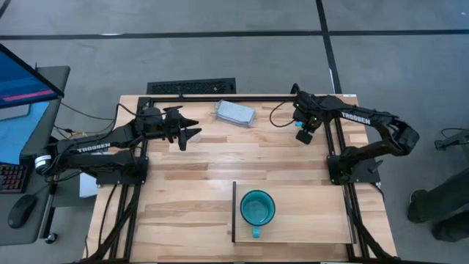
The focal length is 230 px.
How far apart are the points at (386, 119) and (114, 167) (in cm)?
94.0
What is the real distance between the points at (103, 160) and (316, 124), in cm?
80.6
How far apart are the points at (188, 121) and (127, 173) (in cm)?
33.0
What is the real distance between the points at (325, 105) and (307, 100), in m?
0.084
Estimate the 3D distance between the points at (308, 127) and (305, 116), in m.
0.054
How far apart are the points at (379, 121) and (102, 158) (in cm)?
92.6
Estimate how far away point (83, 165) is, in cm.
79.3
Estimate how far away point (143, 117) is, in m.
0.739
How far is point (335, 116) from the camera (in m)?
0.791
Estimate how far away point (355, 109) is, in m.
0.739
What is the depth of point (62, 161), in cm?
70.8
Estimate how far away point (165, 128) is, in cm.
81.7
